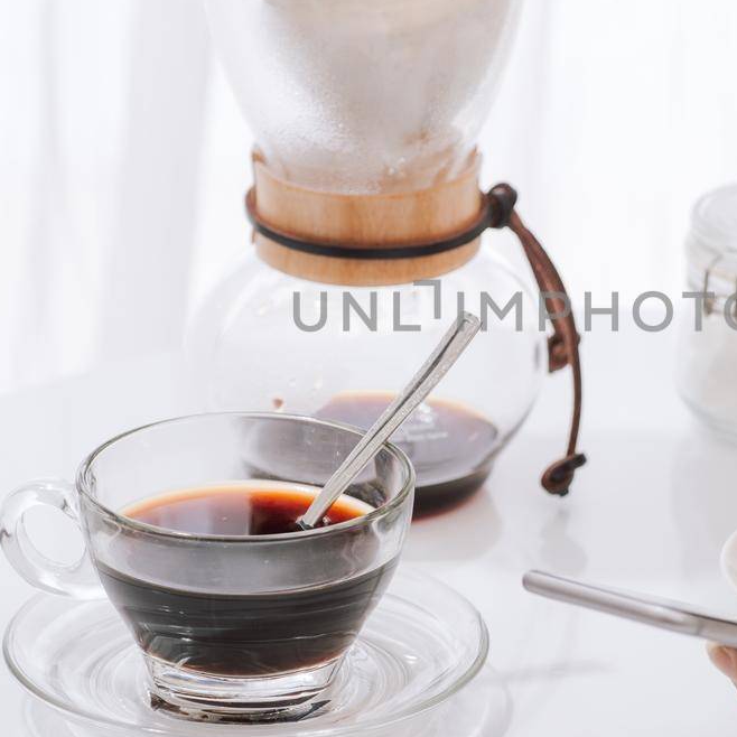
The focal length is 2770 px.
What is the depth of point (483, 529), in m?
0.879
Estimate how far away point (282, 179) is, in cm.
87.2
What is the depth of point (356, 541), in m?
0.733
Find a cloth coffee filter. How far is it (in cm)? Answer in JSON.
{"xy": [372, 6], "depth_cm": 82.4}
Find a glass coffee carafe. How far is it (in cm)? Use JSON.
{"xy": [375, 162], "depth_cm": 86.3}
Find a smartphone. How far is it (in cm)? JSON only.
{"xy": [683, 617], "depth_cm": 68.7}
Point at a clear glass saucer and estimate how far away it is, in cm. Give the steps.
Position in the image: (345, 716)
Endpoints: (18, 680), (481, 666)
Apparent size = √((481 - 18)² + (680 - 666)²) = 463 px
True size ≈ 12.7 cm
Distance = focal length × true size / apparent size = 2770 × 12.7 / 463 = 76.0 cm
